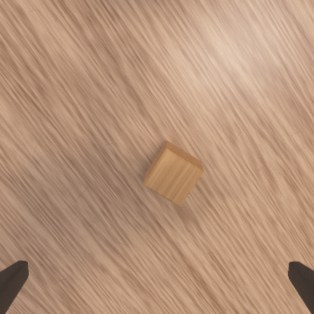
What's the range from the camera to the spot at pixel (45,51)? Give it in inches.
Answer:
8.4 inches
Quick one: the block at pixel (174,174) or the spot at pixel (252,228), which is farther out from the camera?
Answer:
the spot at pixel (252,228)
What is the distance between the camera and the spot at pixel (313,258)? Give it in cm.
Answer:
24.3 centimetres
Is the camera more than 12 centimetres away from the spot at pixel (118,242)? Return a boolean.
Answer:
true
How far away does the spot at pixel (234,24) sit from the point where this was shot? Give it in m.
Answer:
0.205 metres
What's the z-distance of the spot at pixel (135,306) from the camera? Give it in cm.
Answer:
26.2 centimetres
